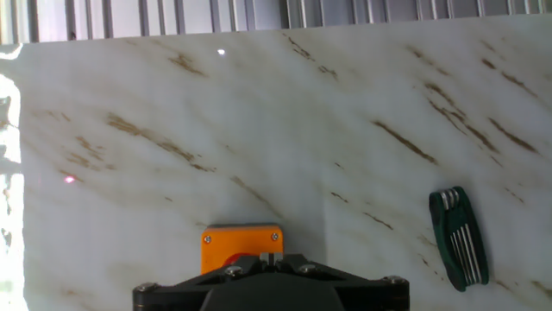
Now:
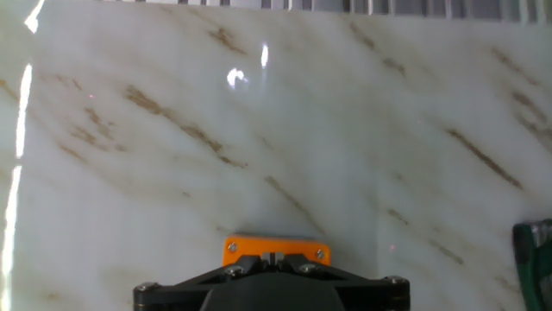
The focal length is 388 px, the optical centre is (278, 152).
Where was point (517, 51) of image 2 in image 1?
[428, 47]
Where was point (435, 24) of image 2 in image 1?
[360, 32]
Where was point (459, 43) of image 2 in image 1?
[381, 45]
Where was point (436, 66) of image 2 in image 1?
[365, 66]
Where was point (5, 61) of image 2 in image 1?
out of view
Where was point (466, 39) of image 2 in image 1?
[386, 41]
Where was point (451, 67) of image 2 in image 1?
[377, 66]
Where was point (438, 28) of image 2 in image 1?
[363, 35]
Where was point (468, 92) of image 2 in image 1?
[393, 85]
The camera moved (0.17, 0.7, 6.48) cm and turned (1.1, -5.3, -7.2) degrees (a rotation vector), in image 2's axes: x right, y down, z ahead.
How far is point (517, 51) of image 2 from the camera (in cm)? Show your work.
Match in image 1: (428, 47)
Lens distortion: small
With the camera's turn undone = (428, 47) rotated by (-1.1, 5.3, 7.2) degrees = (482, 73)
Shift in x = 482 - 517 = -35 px
Pixels from centre = 482 - 278 = 204 px
Depth = (focal length · move right - pixels from centre · move ahead) / shift = (388 · 0.17 - 204 · 6.48) / (-35) = (65.96 - 1321.92) / (-35) = -1255.96 / (-35) = 35.9 cm
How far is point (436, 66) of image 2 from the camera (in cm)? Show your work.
Match in image 1: (365, 66)
Lens distortion: small
With the camera's turn undone = (365, 66) rotated by (-1.1, 5.3, 7.2) degrees = (413, 86)
Shift in x = 413 - 436 = -23 px
Pixels from centre = 413 - 278 = 135 px
Depth = (focal length · move right - pixels from centre · move ahead) / shift = (388 · 0.17 - 135 · 6.48) / (-23) = (65.96 - 874.8) / (-23) = -808.84 / (-23) = 35.2 cm
